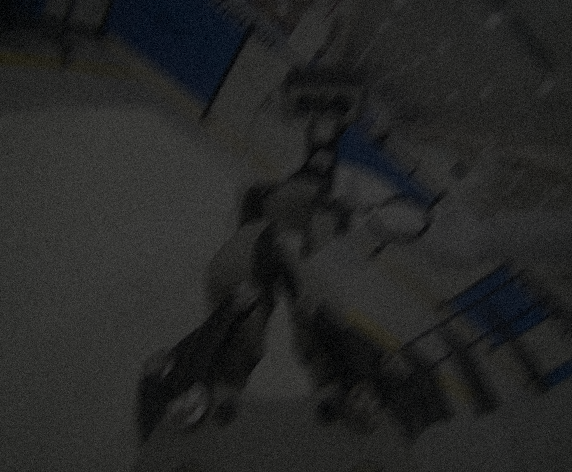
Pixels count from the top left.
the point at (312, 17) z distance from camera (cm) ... 450.6
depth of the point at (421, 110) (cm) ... 662.2
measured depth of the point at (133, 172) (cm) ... 40.5
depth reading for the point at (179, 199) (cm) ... 43.9
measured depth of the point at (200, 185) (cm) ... 52.6
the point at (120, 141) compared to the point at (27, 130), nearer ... point at (27, 130)
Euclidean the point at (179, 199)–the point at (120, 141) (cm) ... 15.9
